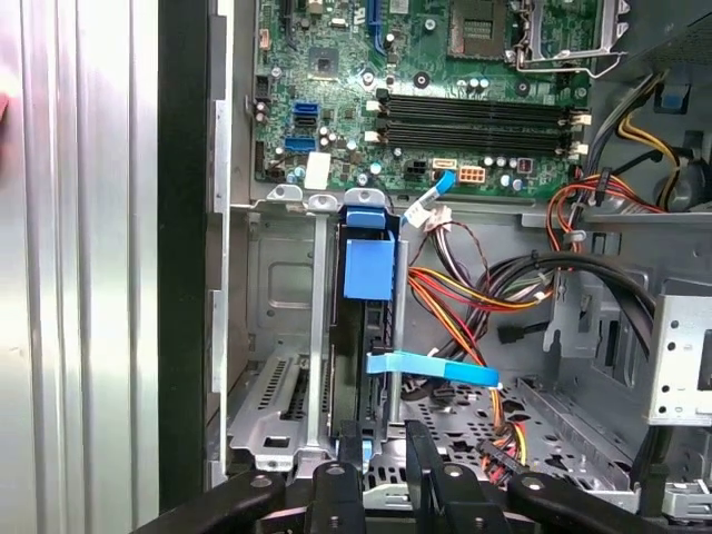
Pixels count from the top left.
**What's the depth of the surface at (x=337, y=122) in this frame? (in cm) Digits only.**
32

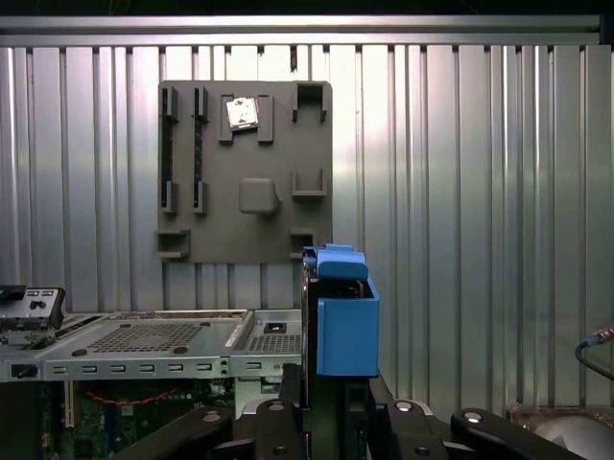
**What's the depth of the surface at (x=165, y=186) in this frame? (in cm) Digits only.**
43

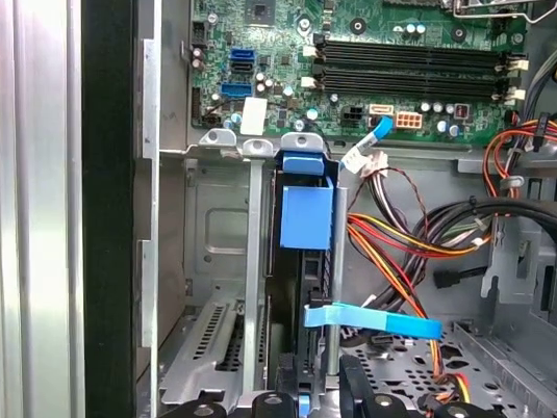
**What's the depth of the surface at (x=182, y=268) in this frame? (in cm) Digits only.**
31

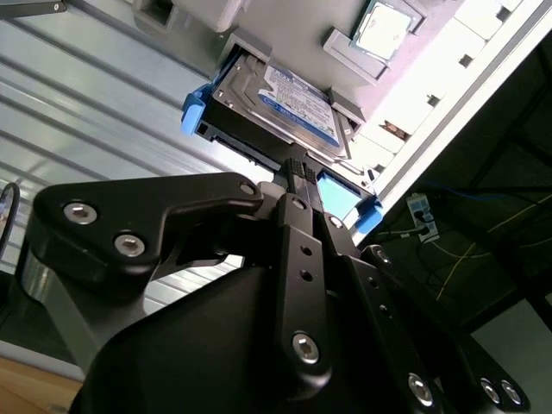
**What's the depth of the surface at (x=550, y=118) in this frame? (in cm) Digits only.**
108

